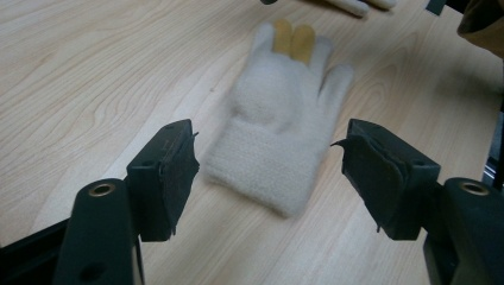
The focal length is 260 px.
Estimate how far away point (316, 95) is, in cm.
24.0
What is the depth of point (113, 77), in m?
0.211
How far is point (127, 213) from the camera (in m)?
0.063
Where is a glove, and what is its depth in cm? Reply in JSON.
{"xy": [268, 150], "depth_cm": 18.9}
